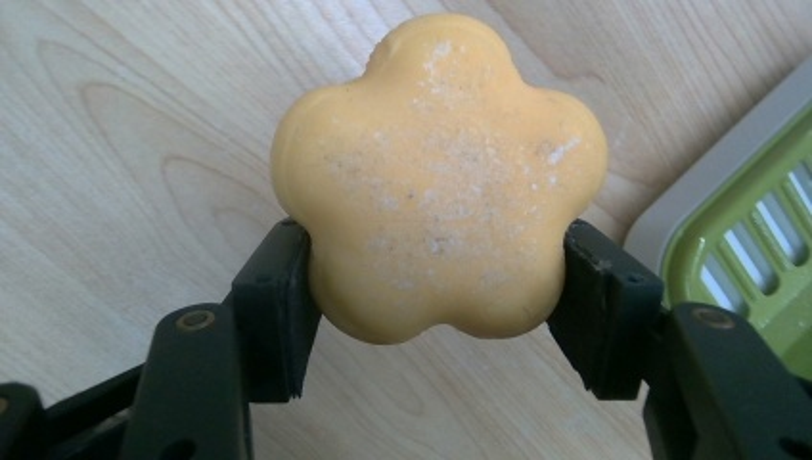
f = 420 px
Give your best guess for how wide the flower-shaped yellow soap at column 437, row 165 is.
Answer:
2.4 in
